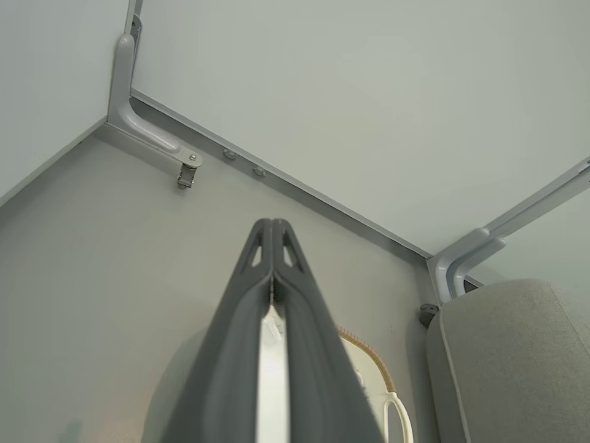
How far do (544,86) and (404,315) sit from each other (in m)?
0.578

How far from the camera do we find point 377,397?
470mm

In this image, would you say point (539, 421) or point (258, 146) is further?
point (258, 146)

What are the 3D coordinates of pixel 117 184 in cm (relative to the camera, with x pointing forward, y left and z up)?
(58.0, 36.3, 7.6)

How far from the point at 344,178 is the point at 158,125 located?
49.5 centimetres

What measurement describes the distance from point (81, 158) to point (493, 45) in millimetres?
808

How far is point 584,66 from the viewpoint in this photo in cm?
54.6

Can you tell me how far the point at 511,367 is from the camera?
1.737ft

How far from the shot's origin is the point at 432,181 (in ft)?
2.446

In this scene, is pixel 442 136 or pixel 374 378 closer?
pixel 374 378

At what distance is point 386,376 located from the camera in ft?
1.551

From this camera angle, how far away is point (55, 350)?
15.07 inches

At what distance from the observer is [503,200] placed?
765mm

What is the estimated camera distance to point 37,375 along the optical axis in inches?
14.09

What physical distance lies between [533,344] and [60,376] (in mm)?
720

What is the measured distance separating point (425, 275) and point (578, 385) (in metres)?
0.528

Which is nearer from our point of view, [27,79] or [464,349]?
[27,79]

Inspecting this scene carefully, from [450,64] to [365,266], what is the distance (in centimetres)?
50.8

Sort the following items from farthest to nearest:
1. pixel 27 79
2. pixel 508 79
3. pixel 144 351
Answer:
pixel 508 79, pixel 144 351, pixel 27 79

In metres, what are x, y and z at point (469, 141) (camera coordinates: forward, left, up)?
(0.668, -0.371, 0.172)

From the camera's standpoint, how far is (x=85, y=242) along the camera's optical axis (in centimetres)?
48.3

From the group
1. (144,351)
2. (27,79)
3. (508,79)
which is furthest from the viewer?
(508,79)

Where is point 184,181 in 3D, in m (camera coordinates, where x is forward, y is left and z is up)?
(0.618, 0.233, 0.085)
